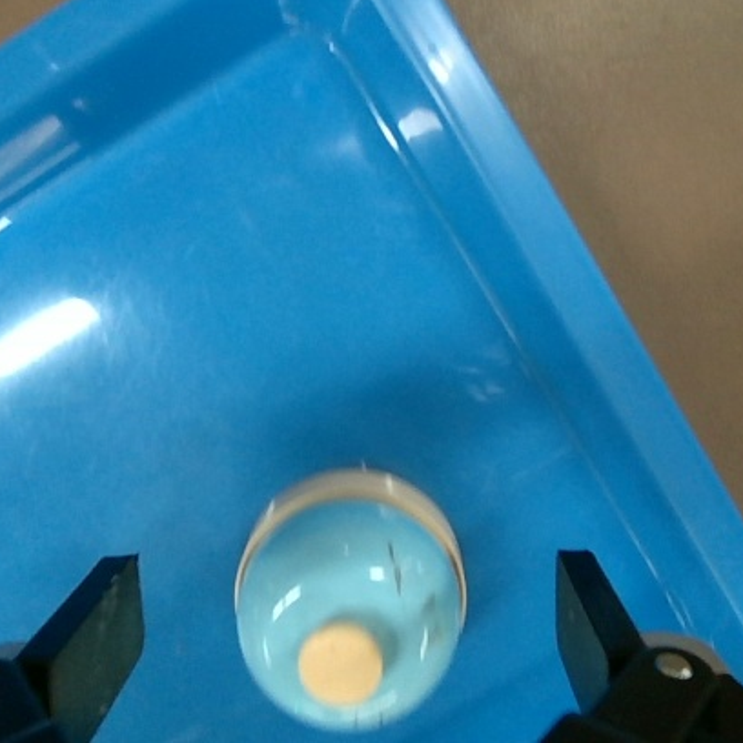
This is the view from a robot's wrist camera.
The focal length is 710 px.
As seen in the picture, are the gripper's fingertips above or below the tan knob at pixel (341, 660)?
Above

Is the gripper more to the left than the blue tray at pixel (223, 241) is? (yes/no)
No

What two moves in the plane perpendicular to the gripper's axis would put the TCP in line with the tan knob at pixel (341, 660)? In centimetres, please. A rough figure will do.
Left: 0 cm and down: 3 cm

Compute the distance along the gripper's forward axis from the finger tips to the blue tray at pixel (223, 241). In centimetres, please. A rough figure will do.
4 cm

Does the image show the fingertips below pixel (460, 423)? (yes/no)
Yes

